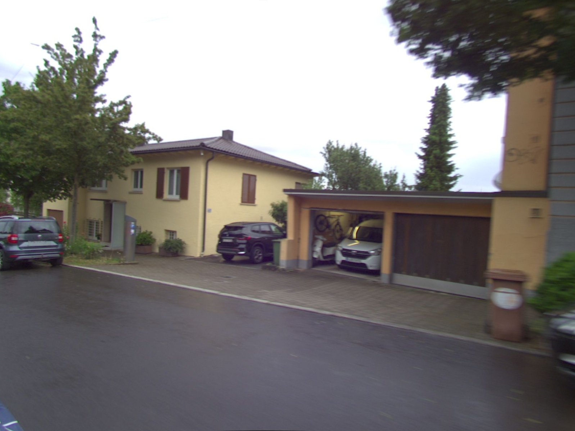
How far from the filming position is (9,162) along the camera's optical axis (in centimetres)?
1459

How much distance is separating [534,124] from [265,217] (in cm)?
1349

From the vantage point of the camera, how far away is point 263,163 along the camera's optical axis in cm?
1959

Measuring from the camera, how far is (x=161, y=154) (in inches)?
696

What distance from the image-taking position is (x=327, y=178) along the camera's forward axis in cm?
2166

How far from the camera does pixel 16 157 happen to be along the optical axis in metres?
13.2

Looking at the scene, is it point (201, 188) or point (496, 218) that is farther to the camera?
point (201, 188)

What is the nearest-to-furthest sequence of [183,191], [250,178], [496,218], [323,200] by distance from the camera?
1. [496,218]
2. [323,200]
3. [183,191]
4. [250,178]

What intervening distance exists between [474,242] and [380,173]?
14.2m

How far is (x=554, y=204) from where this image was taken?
8018 mm

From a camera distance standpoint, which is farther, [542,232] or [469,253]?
[469,253]

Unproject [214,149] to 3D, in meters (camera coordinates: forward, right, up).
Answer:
(15.96, -3.30, 2.90)

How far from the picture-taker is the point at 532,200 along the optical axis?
27.1 ft

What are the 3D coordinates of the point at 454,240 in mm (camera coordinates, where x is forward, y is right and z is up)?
(10192, 4587, -662)

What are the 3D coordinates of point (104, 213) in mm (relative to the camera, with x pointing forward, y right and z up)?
(20087, -10601, 86)

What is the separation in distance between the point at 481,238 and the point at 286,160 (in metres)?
14.3

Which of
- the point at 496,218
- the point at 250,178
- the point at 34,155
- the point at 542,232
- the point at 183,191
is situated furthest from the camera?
the point at 250,178

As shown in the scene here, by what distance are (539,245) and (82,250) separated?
14169 millimetres

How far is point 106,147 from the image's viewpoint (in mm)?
13236

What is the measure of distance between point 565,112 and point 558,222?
2.25 metres

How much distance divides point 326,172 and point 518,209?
15.7 m

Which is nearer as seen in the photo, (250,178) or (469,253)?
(469,253)

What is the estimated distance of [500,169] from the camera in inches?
399
